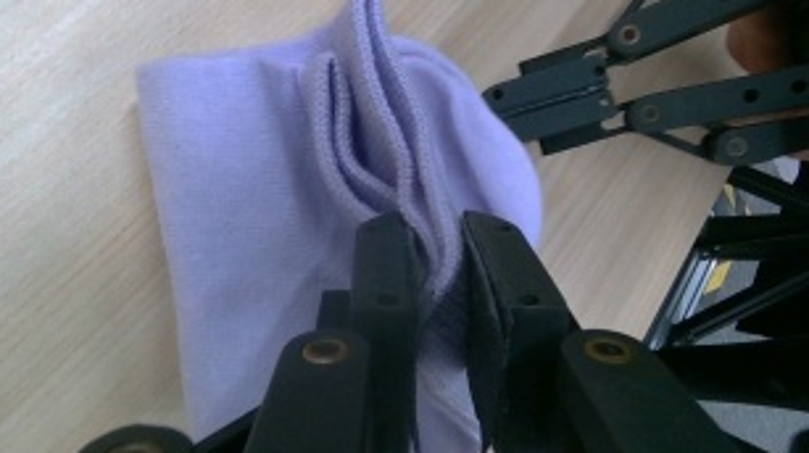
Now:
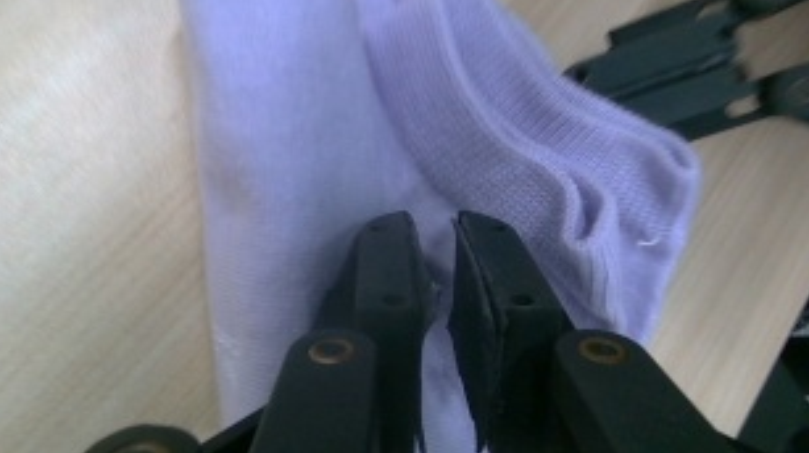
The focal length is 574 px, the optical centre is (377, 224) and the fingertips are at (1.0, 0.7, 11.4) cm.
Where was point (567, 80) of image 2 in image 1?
[483, 98]
